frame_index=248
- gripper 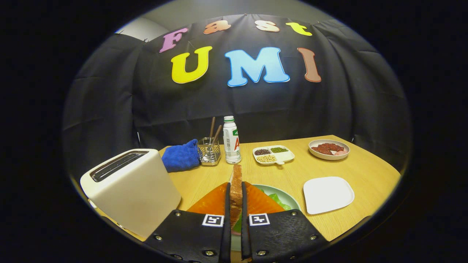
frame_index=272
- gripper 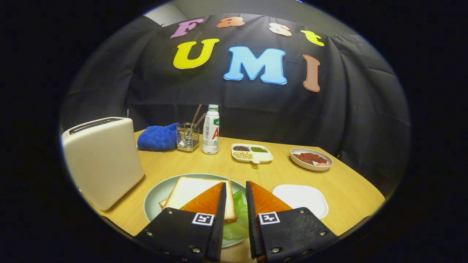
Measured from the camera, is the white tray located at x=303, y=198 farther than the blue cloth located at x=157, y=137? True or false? False
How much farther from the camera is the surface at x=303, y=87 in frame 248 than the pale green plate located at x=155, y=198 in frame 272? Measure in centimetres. 41.1 cm
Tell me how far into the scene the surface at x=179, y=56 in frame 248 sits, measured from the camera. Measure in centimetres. About 58.1 cm
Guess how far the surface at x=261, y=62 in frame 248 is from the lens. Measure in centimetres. About 55.0 cm
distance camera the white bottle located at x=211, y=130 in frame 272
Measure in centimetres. About 42.1 cm
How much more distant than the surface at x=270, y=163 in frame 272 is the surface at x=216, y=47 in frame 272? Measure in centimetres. About 12.3 cm
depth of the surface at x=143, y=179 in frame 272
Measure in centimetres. About 22.6 cm
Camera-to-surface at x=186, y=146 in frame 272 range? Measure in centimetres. About 43.6 cm
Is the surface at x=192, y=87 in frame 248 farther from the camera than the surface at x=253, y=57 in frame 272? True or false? True
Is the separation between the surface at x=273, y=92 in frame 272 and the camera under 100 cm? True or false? True
